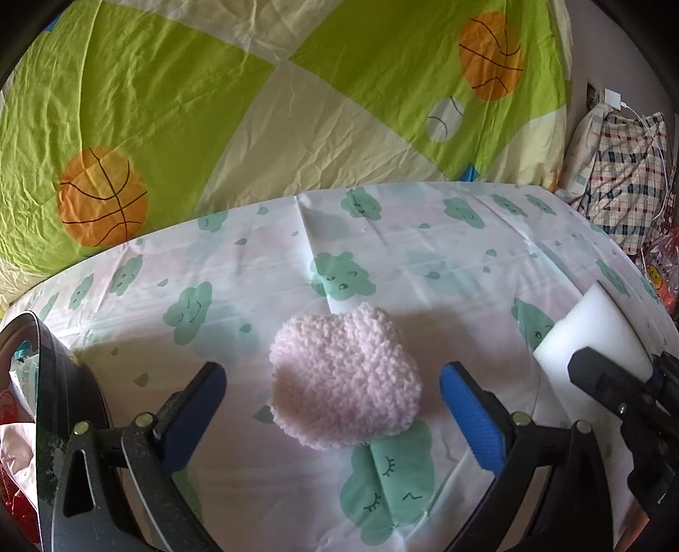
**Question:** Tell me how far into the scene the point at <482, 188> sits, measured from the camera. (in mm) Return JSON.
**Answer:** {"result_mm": 325}

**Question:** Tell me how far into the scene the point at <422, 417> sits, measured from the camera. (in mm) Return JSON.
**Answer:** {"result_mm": 121}

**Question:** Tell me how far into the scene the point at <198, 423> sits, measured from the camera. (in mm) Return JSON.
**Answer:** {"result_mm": 78}

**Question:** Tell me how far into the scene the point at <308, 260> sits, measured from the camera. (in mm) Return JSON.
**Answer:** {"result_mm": 218}

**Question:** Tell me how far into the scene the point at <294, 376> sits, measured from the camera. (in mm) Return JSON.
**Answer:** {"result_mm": 112}

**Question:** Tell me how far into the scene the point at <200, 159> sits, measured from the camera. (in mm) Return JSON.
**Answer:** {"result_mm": 238}

